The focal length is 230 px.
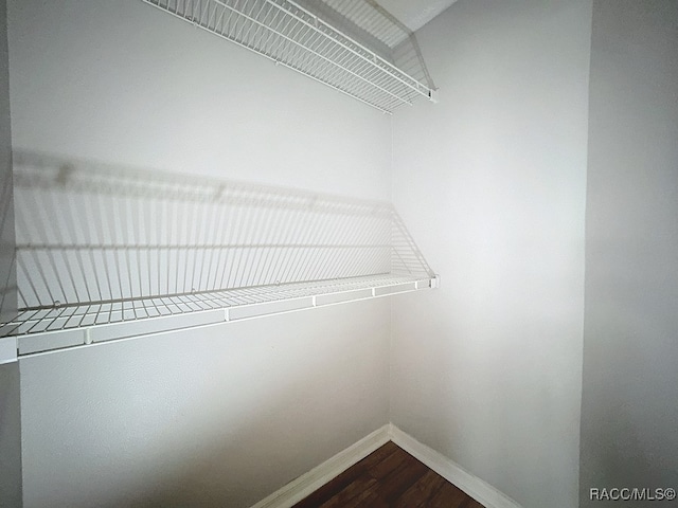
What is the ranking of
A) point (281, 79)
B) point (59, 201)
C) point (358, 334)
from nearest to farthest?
point (59, 201)
point (281, 79)
point (358, 334)

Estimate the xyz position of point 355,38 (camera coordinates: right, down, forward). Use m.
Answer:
(0.08, -1.11, 1.19)

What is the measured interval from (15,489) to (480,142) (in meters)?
1.83

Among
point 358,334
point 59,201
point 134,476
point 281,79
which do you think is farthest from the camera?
point 358,334

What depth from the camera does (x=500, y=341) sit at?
39.5 inches

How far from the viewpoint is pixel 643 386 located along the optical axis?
67 centimetres

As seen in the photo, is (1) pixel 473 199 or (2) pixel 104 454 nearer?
(2) pixel 104 454

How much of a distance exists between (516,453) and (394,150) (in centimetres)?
155

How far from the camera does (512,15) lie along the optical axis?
93 cm

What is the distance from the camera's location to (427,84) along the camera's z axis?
1206 millimetres

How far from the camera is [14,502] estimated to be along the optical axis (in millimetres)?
561

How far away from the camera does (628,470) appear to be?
70cm

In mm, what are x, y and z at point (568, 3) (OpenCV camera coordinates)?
(784, -857, 794)

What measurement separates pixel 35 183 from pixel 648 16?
1695mm

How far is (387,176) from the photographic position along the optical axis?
1.38m

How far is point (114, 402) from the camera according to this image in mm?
722

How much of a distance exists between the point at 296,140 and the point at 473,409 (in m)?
1.48

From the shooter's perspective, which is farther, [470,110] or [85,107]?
[470,110]

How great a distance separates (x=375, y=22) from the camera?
1188 mm

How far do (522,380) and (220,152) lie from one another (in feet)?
4.87

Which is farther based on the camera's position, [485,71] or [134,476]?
[485,71]

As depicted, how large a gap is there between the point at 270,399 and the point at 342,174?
43.7 inches

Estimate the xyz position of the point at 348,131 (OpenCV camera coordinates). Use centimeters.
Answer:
(5, -64, 121)
